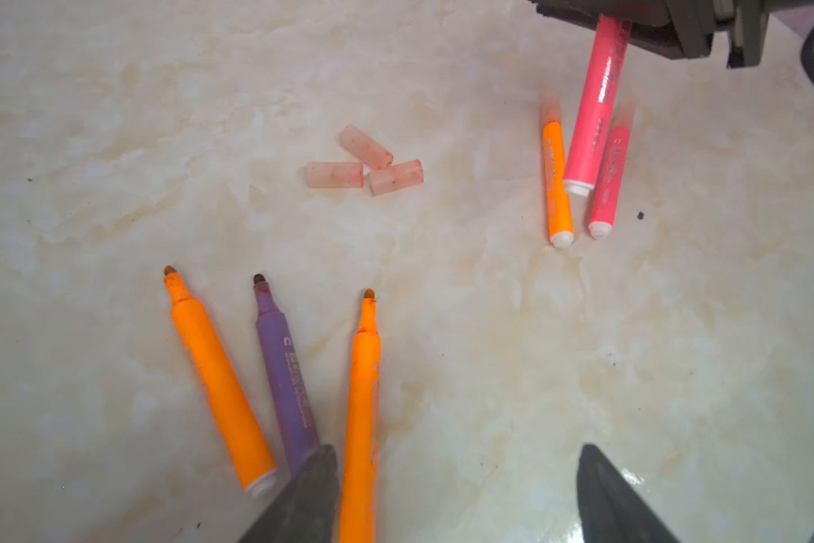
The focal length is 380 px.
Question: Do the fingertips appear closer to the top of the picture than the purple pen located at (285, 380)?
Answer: No.

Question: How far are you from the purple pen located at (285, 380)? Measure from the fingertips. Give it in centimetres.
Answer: I'd put it at 12.6 cm.

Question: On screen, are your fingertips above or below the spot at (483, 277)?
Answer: In the image, the fingertips are below the spot at (483, 277).

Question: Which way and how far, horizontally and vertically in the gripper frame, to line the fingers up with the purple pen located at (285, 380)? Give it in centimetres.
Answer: It's 8.2 cm to the left and 5.1 cm down in the gripper's frame.

